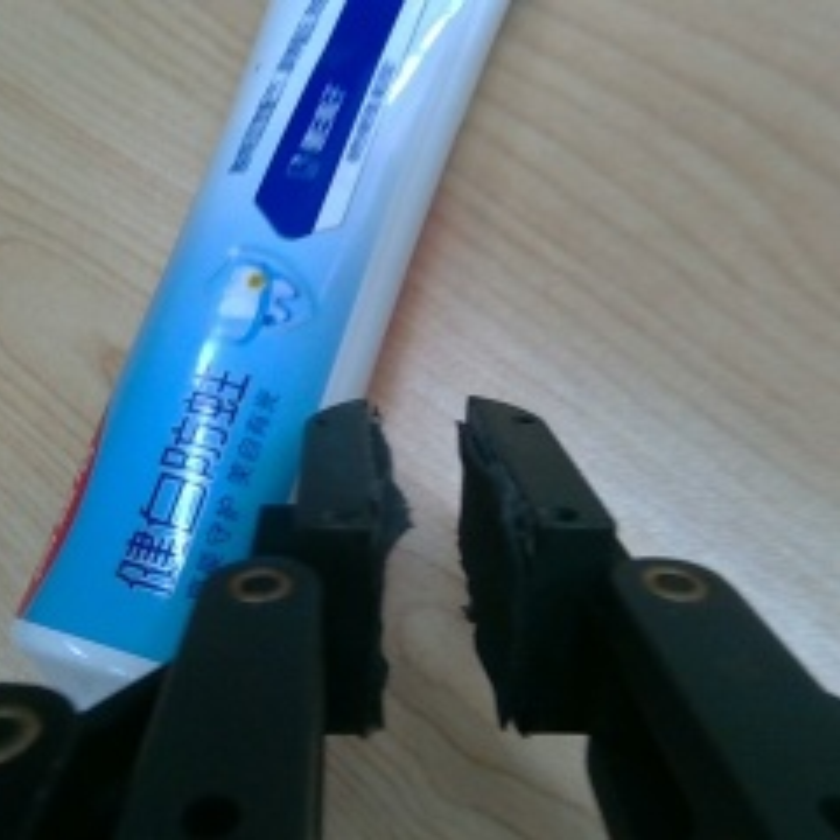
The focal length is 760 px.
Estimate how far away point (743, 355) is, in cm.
13.6
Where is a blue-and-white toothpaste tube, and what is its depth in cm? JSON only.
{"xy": [274, 302], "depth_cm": 11.6}
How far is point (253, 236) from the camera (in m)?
0.120
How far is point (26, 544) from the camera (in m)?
0.141
